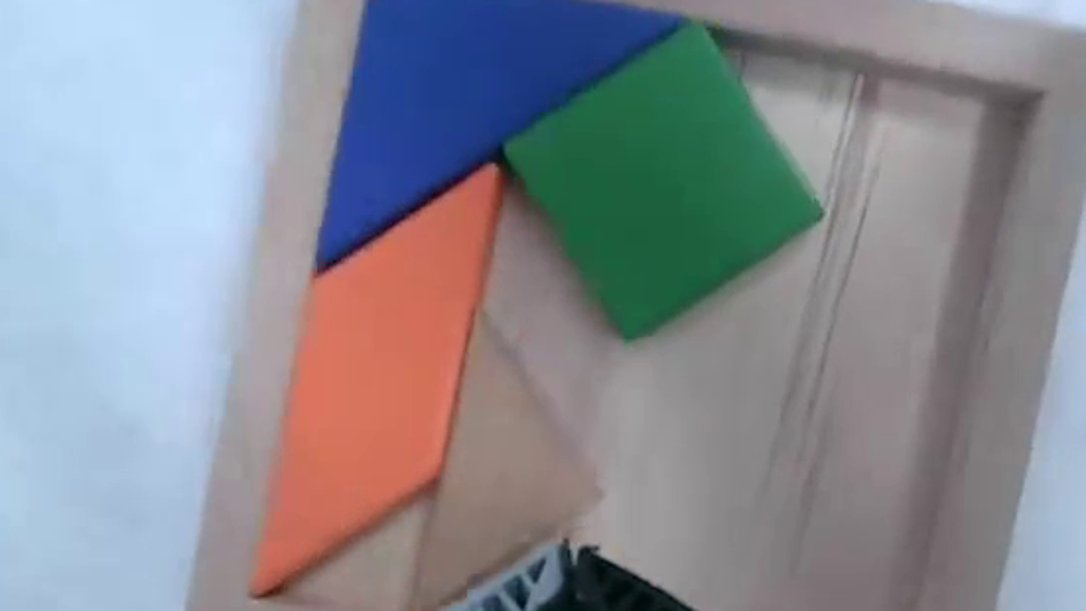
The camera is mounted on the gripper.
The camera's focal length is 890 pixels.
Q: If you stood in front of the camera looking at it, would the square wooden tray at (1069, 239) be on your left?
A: Yes.
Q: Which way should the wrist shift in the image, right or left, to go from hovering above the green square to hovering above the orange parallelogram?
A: Left.
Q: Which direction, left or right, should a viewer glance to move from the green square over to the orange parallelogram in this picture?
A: Left.
